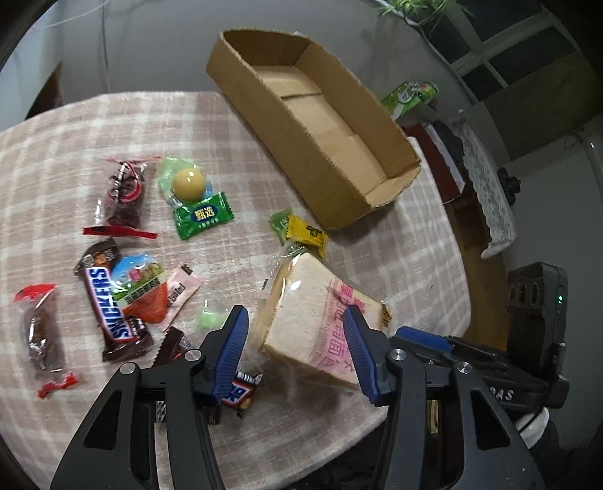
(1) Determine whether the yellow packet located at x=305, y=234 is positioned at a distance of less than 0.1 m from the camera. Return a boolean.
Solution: false
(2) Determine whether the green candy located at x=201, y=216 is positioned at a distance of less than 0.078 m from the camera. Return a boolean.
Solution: false
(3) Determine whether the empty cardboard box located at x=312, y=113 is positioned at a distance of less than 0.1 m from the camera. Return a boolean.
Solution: false
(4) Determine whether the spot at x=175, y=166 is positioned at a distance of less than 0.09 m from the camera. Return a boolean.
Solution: false
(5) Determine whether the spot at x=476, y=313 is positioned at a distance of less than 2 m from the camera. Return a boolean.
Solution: true
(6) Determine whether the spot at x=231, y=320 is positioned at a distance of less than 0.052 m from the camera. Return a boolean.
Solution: false
